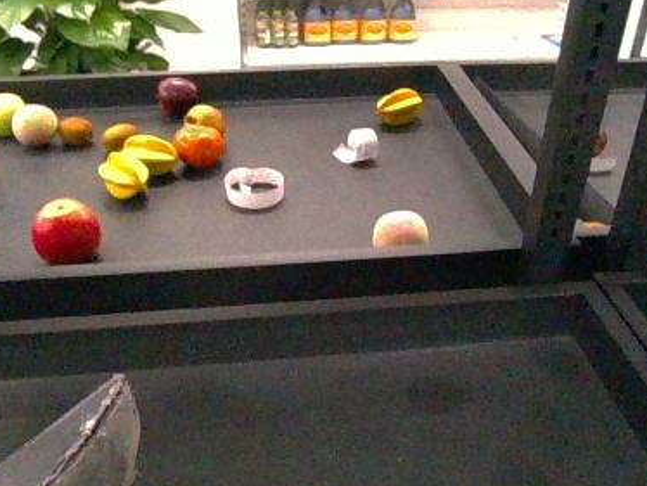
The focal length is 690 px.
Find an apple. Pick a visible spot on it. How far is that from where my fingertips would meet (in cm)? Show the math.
Where the fingertips would meet: pixel (396, 389), depth: about 10.0 cm
Apple: pixel (66, 230), depth: about 98.2 cm
Ahead = object depth - fingertip depth = 98.2 - 10.0 = 88.2 cm
Right of the fingertips: about -40.2 cm
Down from the fingertips: about -2.8 cm
Distance = sqrt(ahead^2 + right^2 + down^2) = sqrt(88.2^2 + (-40.2)^2 + (-2.8)^2) = 97.0 cm
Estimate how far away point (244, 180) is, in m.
1.173
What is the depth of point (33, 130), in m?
1.307
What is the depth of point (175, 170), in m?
1.249
